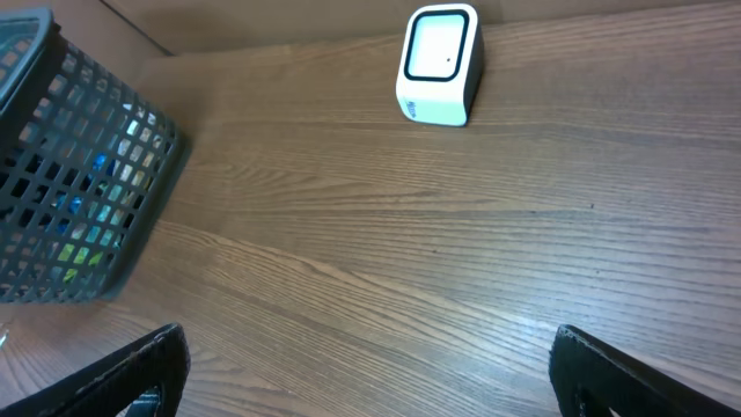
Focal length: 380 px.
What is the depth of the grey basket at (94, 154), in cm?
60.8
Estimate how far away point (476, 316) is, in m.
0.40
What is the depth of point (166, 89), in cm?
85.0
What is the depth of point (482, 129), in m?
0.47
